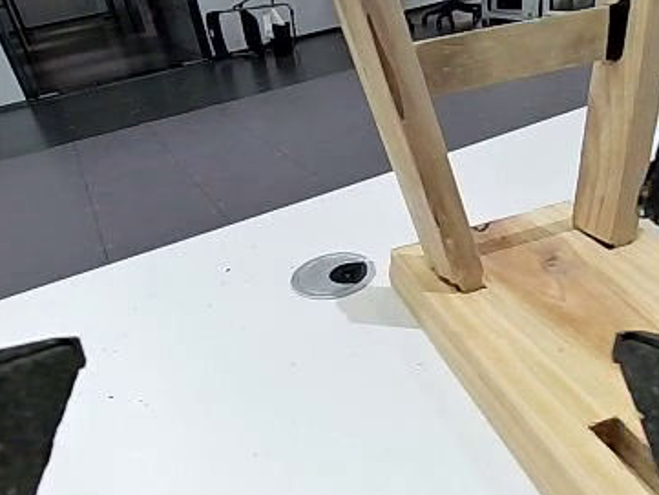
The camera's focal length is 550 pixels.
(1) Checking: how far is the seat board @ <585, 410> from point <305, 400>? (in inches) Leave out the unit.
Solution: 5.6
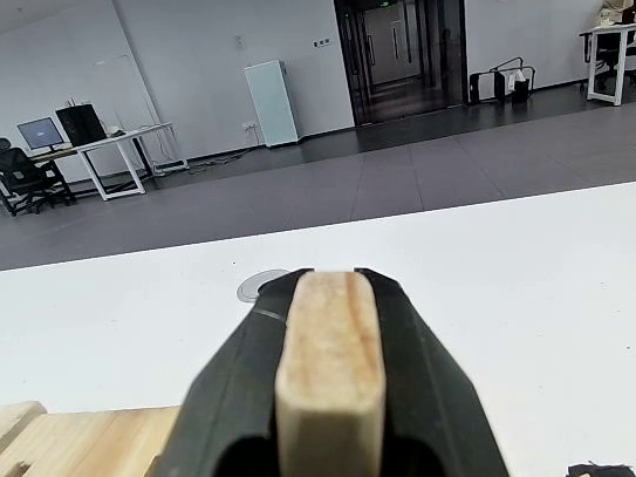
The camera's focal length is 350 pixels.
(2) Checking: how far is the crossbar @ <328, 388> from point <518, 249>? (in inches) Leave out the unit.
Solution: 11.8
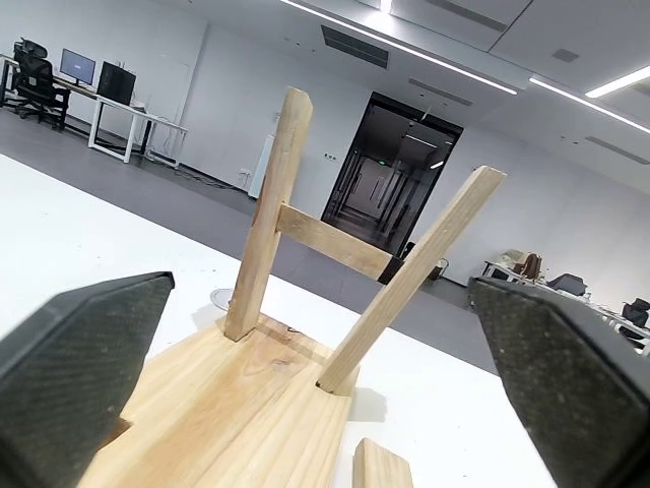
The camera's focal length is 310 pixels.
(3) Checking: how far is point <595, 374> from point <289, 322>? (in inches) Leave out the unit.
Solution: 13.1
